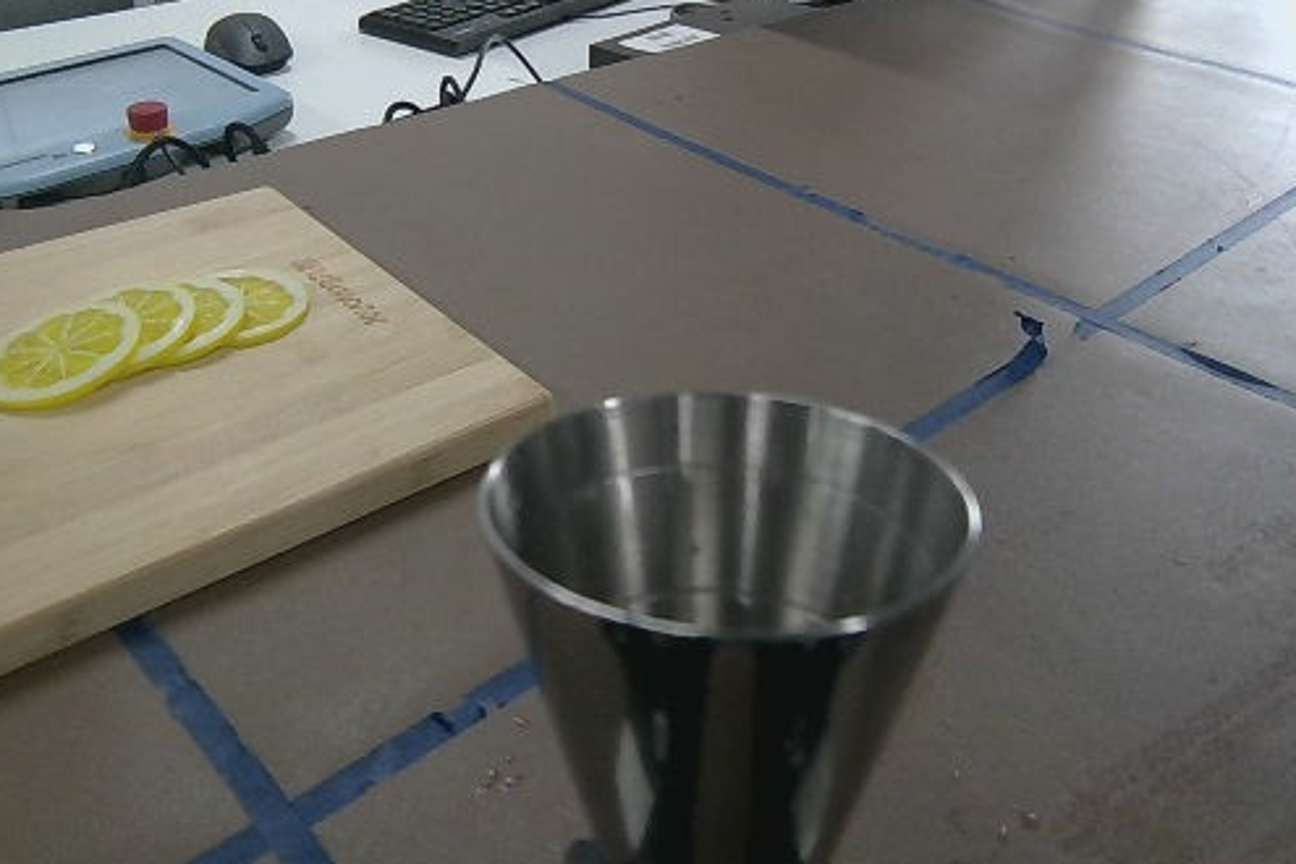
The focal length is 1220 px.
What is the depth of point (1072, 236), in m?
0.613
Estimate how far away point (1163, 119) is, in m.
0.773
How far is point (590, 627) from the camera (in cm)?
10.2
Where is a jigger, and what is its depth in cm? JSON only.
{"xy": [729, 566], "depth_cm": 14.4}
